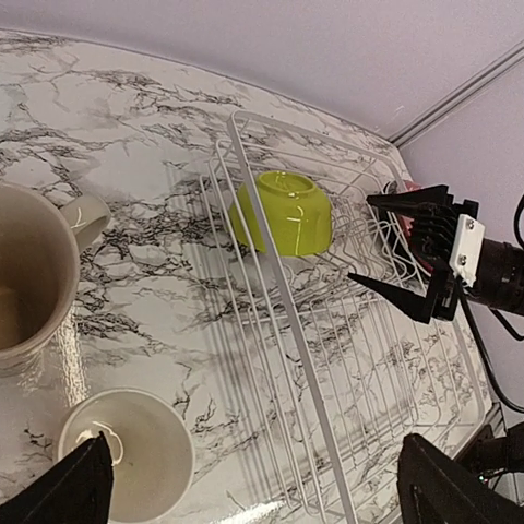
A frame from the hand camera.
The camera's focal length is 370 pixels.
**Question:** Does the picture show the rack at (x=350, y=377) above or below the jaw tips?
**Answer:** above

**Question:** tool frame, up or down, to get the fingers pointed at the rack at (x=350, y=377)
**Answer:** down

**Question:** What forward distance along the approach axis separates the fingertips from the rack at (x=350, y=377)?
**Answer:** ~28.6 centimeters

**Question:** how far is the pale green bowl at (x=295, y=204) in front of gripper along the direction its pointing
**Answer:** ~26.8 centimeters

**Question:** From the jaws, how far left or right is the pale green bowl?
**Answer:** 4.0 centimeters right

